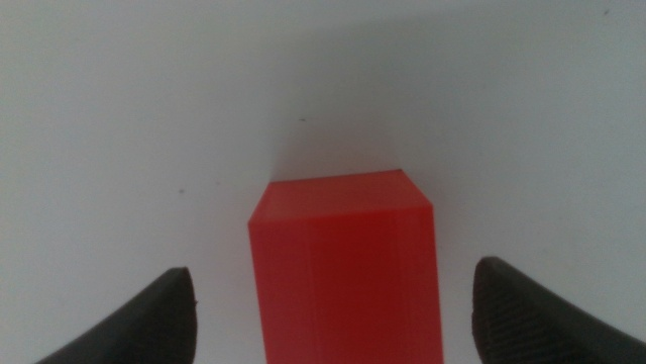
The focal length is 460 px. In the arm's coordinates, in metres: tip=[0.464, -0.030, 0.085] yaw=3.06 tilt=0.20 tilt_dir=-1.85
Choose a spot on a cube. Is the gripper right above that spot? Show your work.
Cube: at (345, 265)
Spot straight below the gripper: (334, 280)
Error right in the picture ≈ 0.004 m
Error up in the picture ≈ 0.004 m
Picture right, in the arm's axes = (cos(yaw), sin(yaw)) = (cos(3.06), sin(3.06)) = (-0.997, 0.082)
Picture up, in the arm's axes = (-sin(yaw), cos(yaw)) = (-0.082, -0.997)
Move = error right × picture right + error up × picture up = 0.004 × (-0.997, 0.082) + 0.004 × (-0.082, -0.997) = (-0.004, -0.004) m
Goal = tip + move = (0.464, -0.030) + (-0.004, -0.004) = (0.460, -0.034) m
Length of the move = √((-0.004)² + (-0.004)²) = 0.006 m
Lined up (within 0.02 m)? 0.006 < 0.02, so yes
